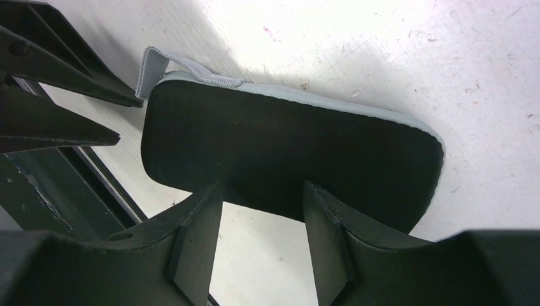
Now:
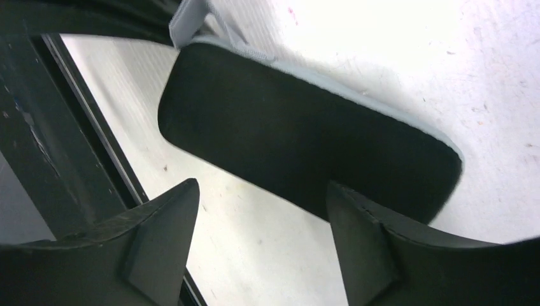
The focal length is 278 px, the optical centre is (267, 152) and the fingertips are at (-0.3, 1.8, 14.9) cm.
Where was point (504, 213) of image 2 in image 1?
[520, 187]
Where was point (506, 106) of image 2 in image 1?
[498, 81]
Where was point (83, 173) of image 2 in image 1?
[95, 222]
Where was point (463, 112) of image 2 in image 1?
[456, 95]
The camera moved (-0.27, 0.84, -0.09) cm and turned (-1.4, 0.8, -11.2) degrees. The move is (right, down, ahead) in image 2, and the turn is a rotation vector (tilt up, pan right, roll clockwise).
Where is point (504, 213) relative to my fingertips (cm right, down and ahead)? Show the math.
Same point in image 1: (520, 187)
Lens distortion: small
Without the rotation = (520, 187) rotated by (1.4, -0.8, 11.2) degrees = (501, 227)
Parallax in y = 227 - 213 = 14 px
Pixels from centre = 227 - 152 = 75 px
Depth = (focal length * move down - pixels from centre * move ahead) / parallax = (278 * 0.84 - 75 * (-0.09)) / 14 = (233.52 - (-6.75)) / 14 = 240.27 / 14 = 17.2 cm
Right of the camera: about 14.9 cm
Down from the camera: about 3.8 cm
From the fingertips = (right, down, depth) - fingertips = (14.9, 3.8, 17.2) - (-0.3, 1.8, 14.9) = (15.2, 2.0, 2.3) cm
Is that point where the fingertips would close? no
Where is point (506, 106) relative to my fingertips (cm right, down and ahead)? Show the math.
Same point in image 1: (498, 81)
Lens distortion: small
Without the rotation = (498, 81) rotated by (1.4, -0.8, 11.2) degrees = (502, 120)
Parallax in y = 120 - 106 = 14 px
Pixels from centre = 120 - 152 = -32 px
Depth = (focal length * move down - pixels from centre * move ahead) / parallax = (278 * 0.84 - (-32) * (-0.09)) / 14 = (233.52 - 2.88) / 14 = 230.64 / 14 = 16.5 cm
Right of the camera: about 14.4 cm
Down from the camera: about -2.8 cm
From the fingertips = (right, down, depth) - fingertips = (14.4, -2.8, 16.5) - (-0.3, 1.8, 14.9) = (14.7, -4.6, 1.6) cm
Is that point where the fingertips would close? no
